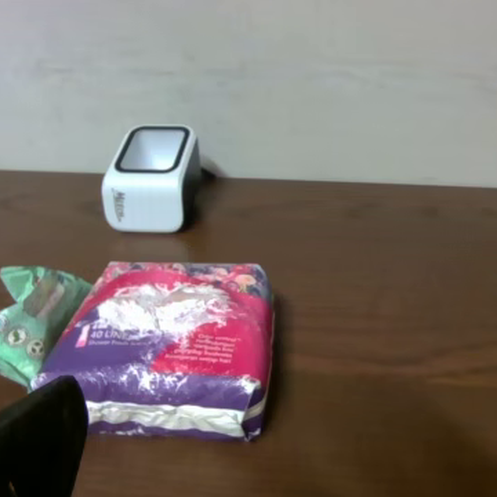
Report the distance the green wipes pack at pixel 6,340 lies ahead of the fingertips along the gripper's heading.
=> Along where the gripper points, the separation between its tips and the green wipes pack at pixel 6,340 is 16.5 cm.
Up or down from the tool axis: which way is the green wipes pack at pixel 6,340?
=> In the tool frame, pointing straight at the green wipes pack at pixel 6,340 requires the gripper to move down.
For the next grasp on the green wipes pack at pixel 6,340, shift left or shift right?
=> Horizontally, the green wipes pack at pixel 6,340 is offset from the gripper to the left.
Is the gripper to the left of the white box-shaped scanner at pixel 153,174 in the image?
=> No.
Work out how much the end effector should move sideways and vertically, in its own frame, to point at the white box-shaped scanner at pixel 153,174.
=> The in-plane displacement from the gripper axis to the white box-shaped scanner at pixel 153,174 amounts to 15.7 cm left and 5.5 cm down.
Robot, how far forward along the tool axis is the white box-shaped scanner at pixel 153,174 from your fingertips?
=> In the gripper's forward direction, the gap from the tips to the white box-shaped scanner at pixel 153,174 measures 38.6 cm.
